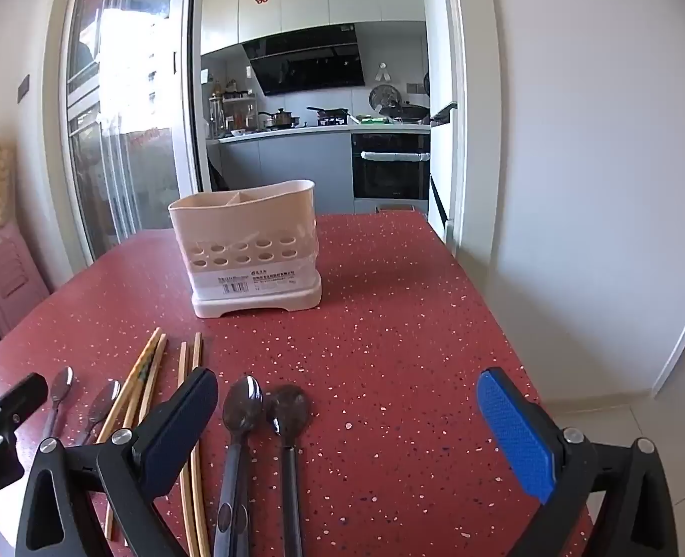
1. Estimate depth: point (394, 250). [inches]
18.9 inches.
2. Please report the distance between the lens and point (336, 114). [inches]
82.0 inches.
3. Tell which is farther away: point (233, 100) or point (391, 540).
Point (233, 100).
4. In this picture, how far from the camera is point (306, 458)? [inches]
6.9 inches.
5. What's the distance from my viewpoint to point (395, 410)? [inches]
8.2 inches.
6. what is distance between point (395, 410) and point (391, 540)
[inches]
4.0 inches.
